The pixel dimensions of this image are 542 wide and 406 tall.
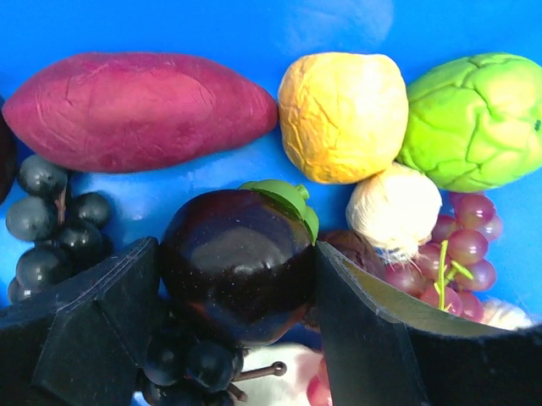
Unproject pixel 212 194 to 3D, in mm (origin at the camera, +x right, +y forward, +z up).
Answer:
(-23, 138, 3)

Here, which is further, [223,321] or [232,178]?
[232,178]

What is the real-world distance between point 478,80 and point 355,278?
115 millimetres

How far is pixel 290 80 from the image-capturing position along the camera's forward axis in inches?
6.45

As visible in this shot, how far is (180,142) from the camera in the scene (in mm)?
135

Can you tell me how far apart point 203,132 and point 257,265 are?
0.054m

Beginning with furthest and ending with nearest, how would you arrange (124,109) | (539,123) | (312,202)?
(312,202), (539,123), (124,109)

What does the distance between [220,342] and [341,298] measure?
57 mm

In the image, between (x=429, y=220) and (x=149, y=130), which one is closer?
(x=149, y=130)

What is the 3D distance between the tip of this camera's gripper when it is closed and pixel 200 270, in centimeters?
2.8

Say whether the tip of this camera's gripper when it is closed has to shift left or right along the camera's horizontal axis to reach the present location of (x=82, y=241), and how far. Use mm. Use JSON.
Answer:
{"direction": "left", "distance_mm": 62}

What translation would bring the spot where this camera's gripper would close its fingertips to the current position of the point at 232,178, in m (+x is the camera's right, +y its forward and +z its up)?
(-0.006, 0.041, 0.031)

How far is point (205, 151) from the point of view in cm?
14.7

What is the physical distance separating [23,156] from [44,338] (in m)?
0.105

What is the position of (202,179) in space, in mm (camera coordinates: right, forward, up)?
(-35, 186, 12)

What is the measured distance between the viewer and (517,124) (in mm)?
157

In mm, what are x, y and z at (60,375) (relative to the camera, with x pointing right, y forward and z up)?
(-41, 68, -33)

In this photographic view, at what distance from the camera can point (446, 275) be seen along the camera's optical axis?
187mm

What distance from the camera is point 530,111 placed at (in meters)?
0.158

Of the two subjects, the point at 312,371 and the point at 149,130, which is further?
the point at 312,371

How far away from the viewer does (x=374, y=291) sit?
0.301 feet

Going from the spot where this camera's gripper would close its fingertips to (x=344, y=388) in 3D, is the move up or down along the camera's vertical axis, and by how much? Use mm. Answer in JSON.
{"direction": "down", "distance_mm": 31}

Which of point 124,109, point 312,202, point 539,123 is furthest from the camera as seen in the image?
point 312,202

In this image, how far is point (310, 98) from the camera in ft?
0.507

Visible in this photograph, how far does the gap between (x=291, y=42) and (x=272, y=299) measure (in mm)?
109

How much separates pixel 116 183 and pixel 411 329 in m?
0.151

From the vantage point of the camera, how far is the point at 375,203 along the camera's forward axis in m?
0.170
